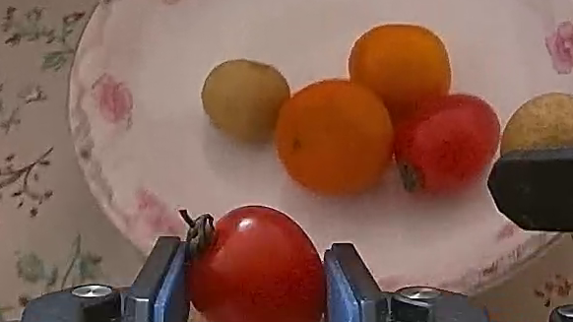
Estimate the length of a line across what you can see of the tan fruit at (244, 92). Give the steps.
Actual size ≈ 2.7 cm
Edge pixels: (227, 138), (256, 61)
Size in the image = √((256 − 227)² + (138 − 61)²) = 82 px
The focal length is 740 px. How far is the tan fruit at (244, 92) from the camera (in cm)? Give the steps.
Depth = focal length × actual size / size in the image = 740 × 2.7 / 82 = 24.4 cm
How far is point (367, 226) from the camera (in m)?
0.226
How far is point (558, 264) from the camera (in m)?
0.217
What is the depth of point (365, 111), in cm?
22.0
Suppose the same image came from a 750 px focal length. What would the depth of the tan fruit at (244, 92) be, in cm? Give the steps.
Depth = focal length × actual size / size in the image = 750 × 2.7 / 82 = 24.7 cm
